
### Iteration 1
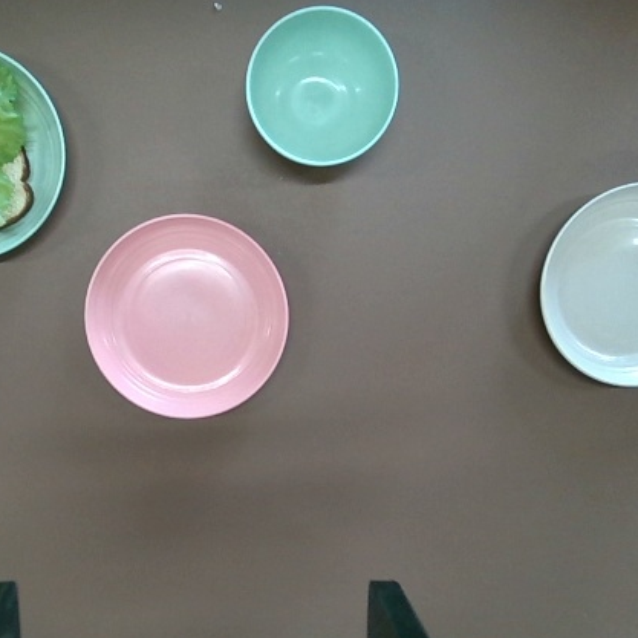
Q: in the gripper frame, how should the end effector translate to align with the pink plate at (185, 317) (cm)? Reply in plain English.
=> Move 3.8 cm left and 7.7 cm up to align with the pink plate at (185, 317).

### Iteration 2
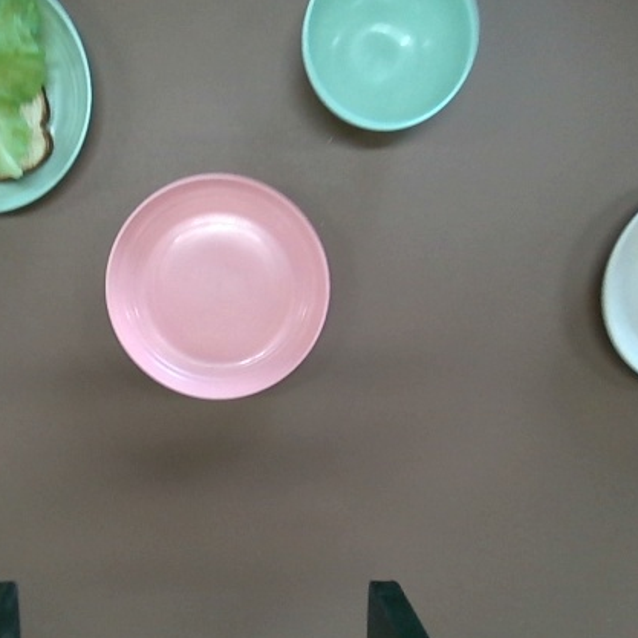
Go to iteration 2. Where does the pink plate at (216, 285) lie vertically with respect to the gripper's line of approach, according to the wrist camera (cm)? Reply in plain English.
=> Moving 10.7 cm up aligns it.
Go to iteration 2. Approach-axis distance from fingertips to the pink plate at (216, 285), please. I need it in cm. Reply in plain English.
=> Roughly 39.3 cm.
